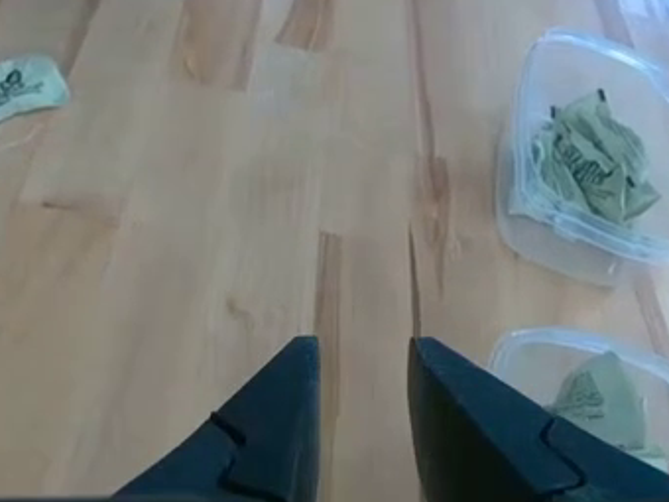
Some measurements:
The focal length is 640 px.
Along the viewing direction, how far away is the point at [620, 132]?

approximately 13.1 inches

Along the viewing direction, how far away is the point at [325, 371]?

approximately 10.0 inches

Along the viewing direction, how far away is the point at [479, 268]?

approximately 12.0 inches

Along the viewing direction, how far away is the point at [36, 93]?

approximately 11.6 inches

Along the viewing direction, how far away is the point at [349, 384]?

approximately 10.0 inches

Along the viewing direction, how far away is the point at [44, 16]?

approximately 12.9 inches

